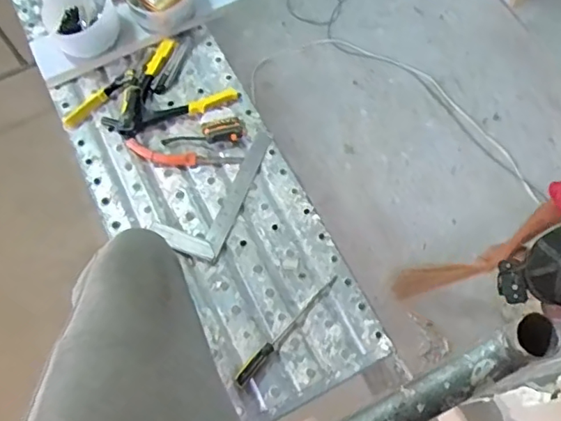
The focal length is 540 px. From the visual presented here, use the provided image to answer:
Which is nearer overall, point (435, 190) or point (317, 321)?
point (317, 321)

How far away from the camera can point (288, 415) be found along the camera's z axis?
2.979ft

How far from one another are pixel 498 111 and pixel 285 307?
6.692 feet

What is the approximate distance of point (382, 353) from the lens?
93.2cm

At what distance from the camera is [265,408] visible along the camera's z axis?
0.902 meters

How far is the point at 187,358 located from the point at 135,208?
593 millimetres

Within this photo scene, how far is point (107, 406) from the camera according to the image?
453mm

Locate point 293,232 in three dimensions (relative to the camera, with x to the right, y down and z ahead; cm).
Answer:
(2.4, 4.2, 103.6)

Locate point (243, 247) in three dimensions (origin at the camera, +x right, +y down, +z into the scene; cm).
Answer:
(-7.0, 6.9, 101.9)

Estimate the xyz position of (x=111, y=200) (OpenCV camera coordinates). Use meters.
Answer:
(-0.344, -0.021, 1.098)

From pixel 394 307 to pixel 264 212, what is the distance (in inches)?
49.27

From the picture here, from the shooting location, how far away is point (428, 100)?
2629mm

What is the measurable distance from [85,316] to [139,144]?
2.104 ft

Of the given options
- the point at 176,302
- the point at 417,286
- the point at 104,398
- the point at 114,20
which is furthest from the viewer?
the point at 417,286

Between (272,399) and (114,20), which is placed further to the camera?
(114,20)

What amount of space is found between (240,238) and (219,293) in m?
0.112

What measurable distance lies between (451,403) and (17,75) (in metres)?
2.624

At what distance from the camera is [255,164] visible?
108.4 cm

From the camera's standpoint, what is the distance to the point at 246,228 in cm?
102.9

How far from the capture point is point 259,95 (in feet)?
8.828

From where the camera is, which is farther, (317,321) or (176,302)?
(317,321)

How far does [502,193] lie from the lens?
230.2cm

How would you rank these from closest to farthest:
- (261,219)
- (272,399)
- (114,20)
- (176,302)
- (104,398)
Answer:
1. (104,398)
2. (176,302)
3. (272,399)
4. (261,219)
5. (114,20)
